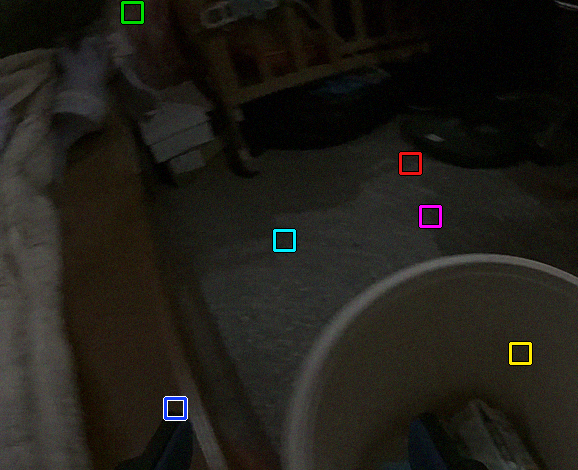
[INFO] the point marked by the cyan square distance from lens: 885 mm
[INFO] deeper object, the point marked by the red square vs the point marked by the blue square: the point marked by the red square
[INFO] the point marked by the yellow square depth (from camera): 311 mm
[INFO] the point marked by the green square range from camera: 1218 mm
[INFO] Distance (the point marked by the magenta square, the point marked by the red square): 210 mm
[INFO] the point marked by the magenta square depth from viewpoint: 858 mm
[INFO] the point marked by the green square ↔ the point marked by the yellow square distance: 1468 mm
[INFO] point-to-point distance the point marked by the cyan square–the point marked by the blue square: 730 mm
